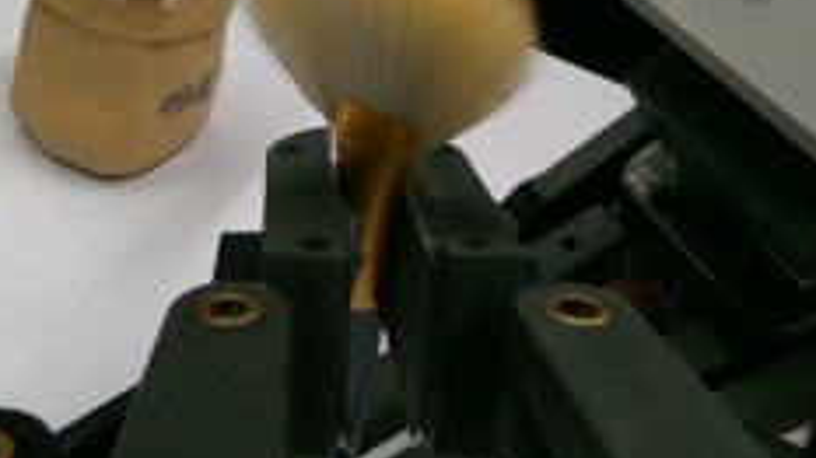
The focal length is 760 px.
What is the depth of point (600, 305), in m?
0.077
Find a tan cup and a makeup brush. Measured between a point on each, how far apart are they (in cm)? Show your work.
Tan cup: at (120, 64), depth ≈ 26.3 cm
Makeup brush: at (386, 12), depth ≈ 8.9 cm
Offset across the image ≈ 7.8 cm
Depth offset = 26.3 − 8.9 = 17.4 cm
Straight-line distance = √(offset across the image² + depth offset²) = √(7.8² + 17.4²) = 19.1 cm
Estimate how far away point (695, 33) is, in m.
0.116
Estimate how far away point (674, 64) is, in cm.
13.2
